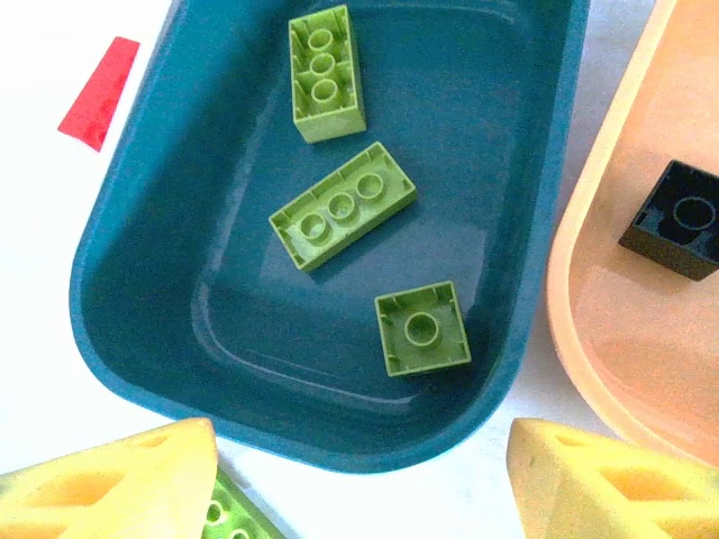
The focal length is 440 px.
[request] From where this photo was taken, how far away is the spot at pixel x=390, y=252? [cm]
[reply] 20.5
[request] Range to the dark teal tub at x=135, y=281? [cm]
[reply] 18.6
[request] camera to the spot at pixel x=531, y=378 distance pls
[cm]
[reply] 17.9
